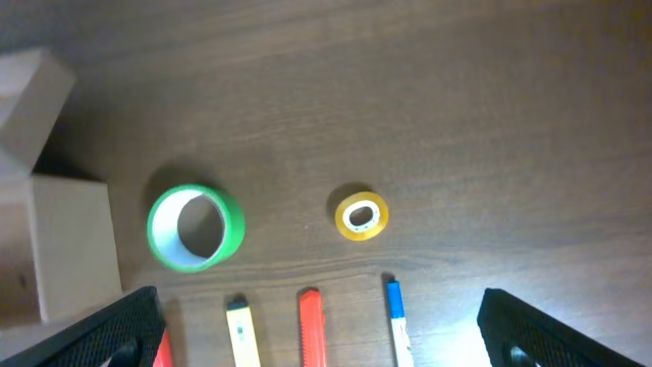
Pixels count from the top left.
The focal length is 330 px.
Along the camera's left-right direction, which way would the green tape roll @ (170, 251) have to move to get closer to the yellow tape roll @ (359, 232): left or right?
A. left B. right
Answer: B
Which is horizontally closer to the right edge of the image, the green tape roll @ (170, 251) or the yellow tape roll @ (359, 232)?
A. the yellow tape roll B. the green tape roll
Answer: A
